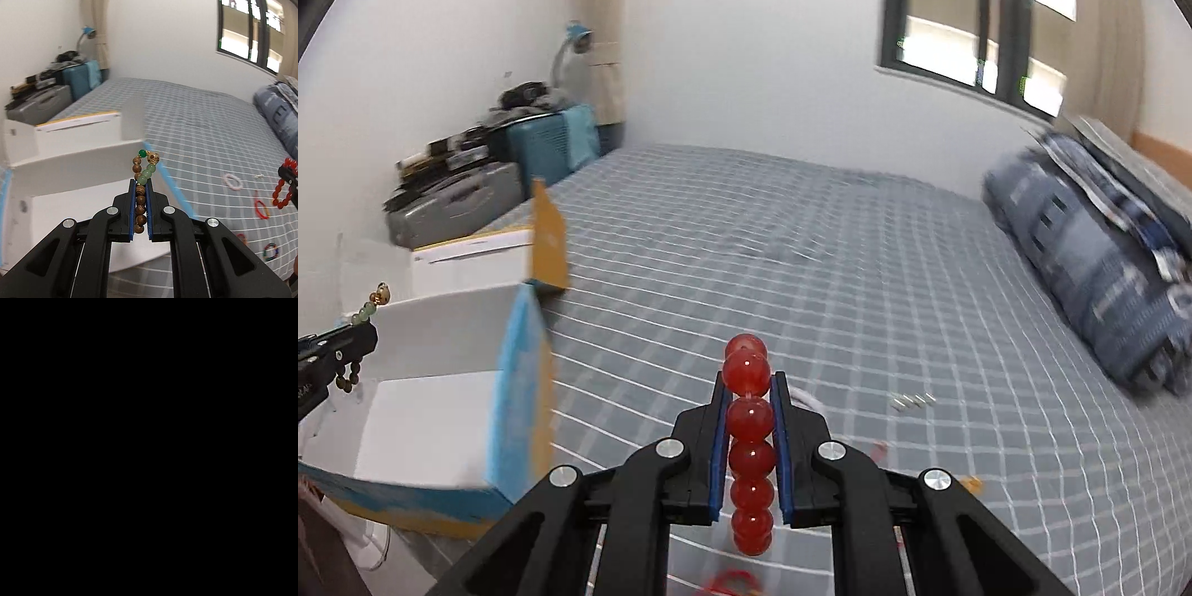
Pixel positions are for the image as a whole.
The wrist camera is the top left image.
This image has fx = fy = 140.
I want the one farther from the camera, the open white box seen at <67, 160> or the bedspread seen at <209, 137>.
Looks like the bedspread.
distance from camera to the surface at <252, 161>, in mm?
About 496 millimetres.
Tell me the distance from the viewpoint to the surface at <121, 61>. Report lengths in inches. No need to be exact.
It's 44 inches away.
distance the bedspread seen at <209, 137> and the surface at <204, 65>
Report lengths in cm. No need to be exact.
Around 79 centimetres, point to point.
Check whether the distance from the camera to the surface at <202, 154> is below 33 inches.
yes
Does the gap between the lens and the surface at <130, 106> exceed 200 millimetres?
yes
